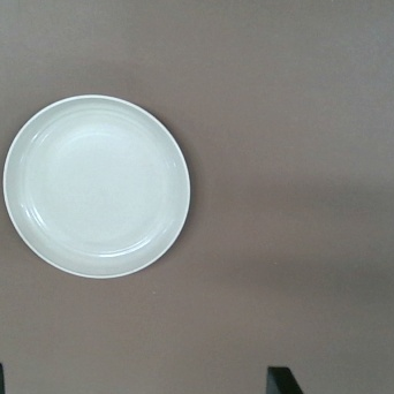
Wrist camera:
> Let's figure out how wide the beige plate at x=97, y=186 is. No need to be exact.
200 mm.
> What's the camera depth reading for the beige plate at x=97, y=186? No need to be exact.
488 mm.
